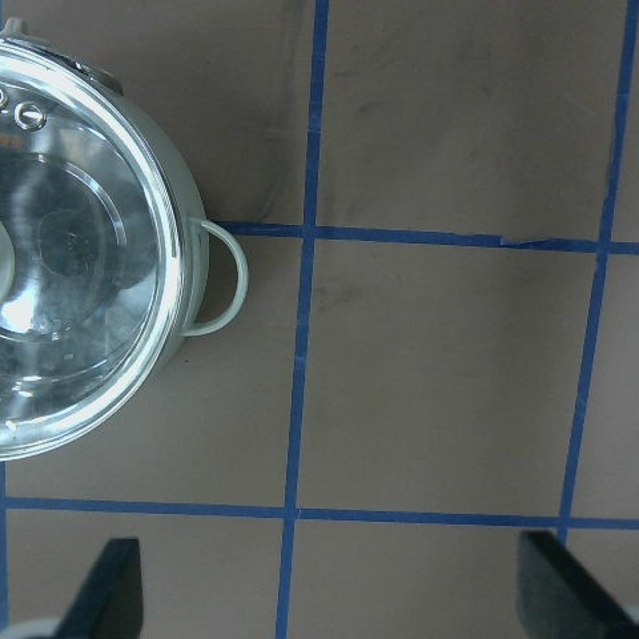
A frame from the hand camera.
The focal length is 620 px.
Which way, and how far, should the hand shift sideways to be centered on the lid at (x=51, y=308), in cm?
15.4 left
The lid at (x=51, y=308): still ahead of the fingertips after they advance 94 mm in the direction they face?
yes
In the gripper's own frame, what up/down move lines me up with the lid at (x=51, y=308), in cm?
4.5 up
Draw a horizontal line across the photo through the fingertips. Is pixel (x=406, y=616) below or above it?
below
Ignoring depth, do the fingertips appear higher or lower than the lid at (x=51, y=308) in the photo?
lower
